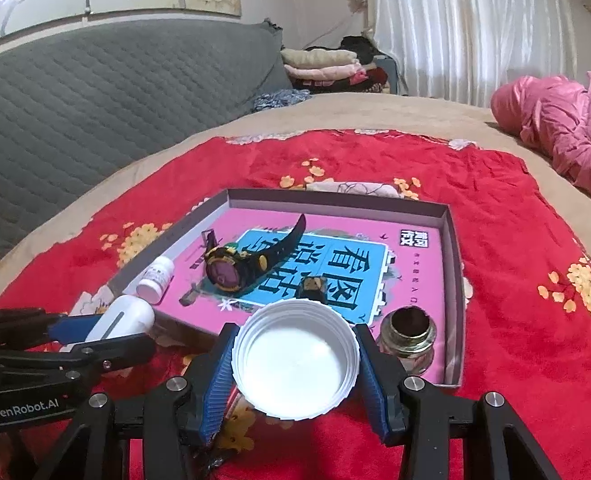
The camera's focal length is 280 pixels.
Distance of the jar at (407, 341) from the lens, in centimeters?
14.5cm, roughly.

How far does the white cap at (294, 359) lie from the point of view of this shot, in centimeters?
Close to 10.6cm.

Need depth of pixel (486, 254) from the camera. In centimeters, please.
The depth is 25.3cm.

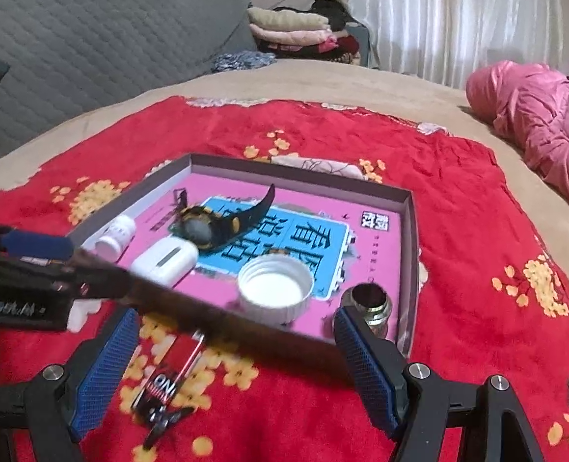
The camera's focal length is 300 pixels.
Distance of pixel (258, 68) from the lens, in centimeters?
133.3cm, roughly.

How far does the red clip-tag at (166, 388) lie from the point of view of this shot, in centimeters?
Close to 16.9cm.

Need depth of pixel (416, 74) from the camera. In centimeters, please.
The depth is 231.2cm.

